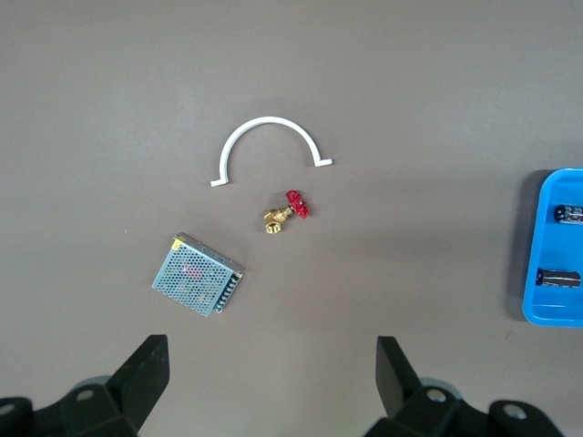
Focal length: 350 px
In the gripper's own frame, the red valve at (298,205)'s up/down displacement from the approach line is 0.054 meters up.
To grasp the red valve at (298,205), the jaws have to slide right.
